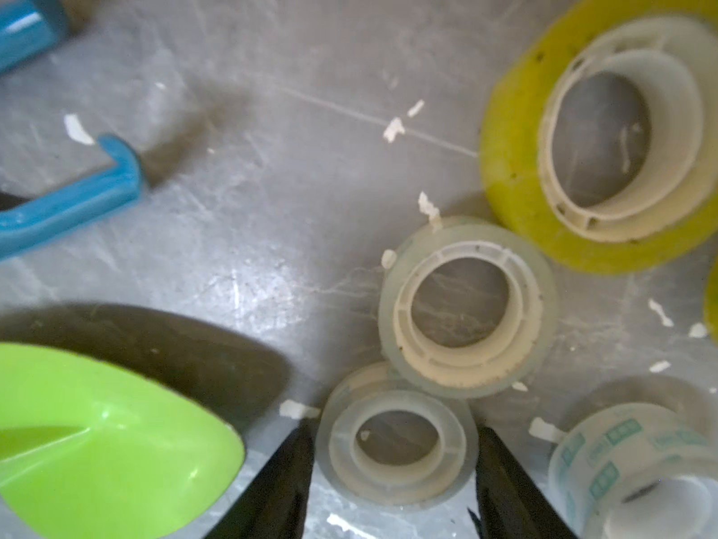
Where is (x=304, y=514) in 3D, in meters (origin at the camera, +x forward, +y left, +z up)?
(0.090, 0.015, -0.067)

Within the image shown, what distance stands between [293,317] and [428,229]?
0.137 feet

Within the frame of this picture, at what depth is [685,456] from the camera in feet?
0.227

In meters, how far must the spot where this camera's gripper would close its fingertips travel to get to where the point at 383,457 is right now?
0.005

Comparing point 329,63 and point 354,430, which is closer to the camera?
point 329,63

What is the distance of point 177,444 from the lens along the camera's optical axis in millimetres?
82

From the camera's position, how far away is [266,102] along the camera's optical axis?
2.70 inches

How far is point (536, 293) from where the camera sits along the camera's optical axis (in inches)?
2.64

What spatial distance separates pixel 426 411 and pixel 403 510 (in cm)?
3.5

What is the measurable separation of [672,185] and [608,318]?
36 mm

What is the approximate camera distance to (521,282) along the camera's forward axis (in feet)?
0.224

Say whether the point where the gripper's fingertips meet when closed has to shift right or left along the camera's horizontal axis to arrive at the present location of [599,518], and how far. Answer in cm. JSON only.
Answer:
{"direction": "right", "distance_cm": 5.3}

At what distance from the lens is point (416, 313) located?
0.262ft

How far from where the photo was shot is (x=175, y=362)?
9.1 cm

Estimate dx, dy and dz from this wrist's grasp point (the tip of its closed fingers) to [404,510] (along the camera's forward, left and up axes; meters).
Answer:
(0.000, -0.005, -0.020)

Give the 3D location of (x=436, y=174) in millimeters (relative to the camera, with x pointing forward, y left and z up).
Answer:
(69, -19, 21)

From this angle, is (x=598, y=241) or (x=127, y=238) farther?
(x=127, y=238)

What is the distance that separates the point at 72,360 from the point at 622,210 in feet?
0.417

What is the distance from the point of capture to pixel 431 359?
78mm

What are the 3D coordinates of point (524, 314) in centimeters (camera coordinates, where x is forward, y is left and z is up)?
(7.1, -4.1, -1.0)

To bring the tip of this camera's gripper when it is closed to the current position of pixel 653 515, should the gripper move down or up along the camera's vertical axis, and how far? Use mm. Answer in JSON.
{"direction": "down", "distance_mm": 20}

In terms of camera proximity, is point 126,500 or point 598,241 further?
point 126,500

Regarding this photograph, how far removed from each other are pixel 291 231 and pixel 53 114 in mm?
55

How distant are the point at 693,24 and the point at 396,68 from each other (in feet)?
0.172

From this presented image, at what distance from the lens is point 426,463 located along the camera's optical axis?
9.3 cm
